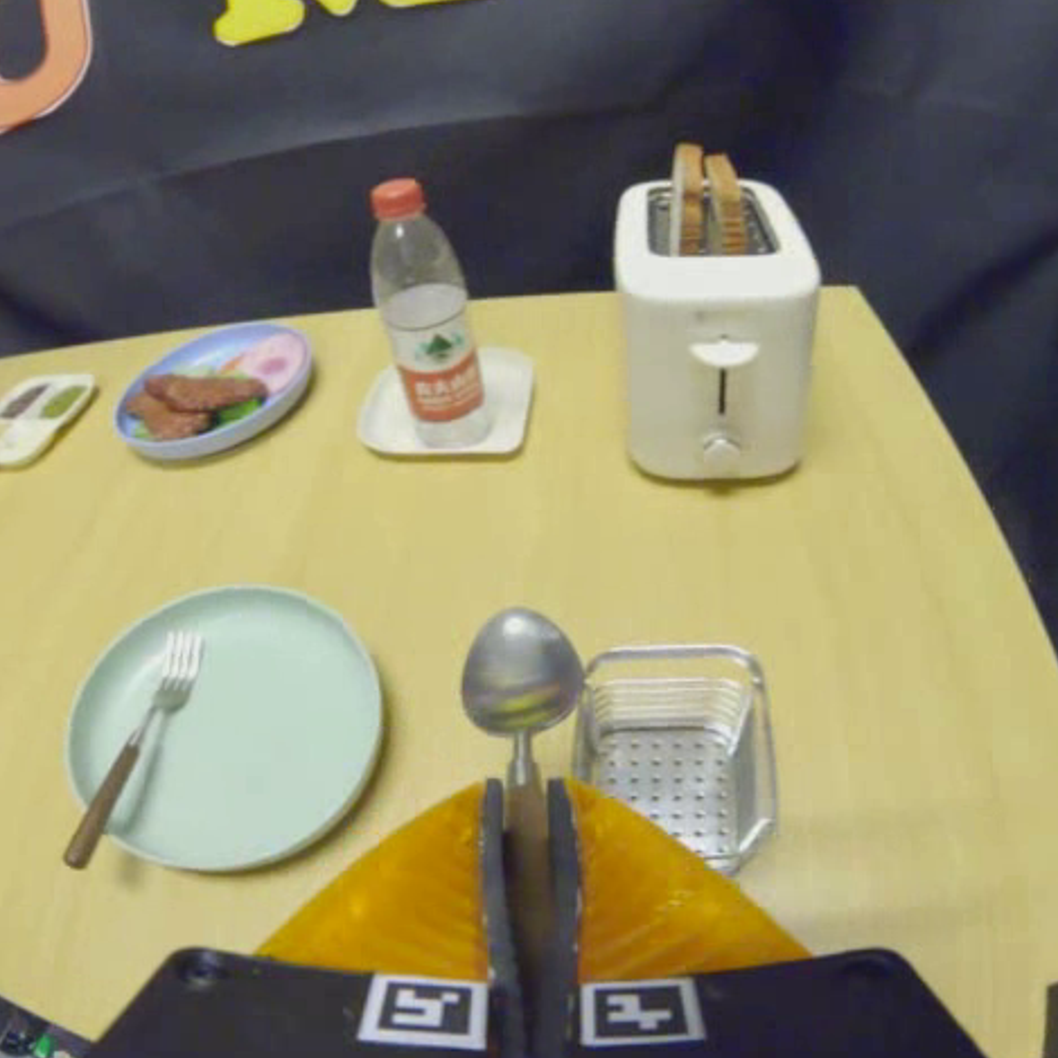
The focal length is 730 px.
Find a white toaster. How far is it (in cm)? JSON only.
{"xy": [718, 330], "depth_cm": 39.2}
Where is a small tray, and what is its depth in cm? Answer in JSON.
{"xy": [23, 422], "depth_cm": 64.4}
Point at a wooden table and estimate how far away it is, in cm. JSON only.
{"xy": [930, 727], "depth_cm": 32.9}
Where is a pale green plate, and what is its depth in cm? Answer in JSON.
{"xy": [265, 774], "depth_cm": 34.7}
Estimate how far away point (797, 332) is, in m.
0.39
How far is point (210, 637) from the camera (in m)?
0.43
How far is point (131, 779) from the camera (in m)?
0.34
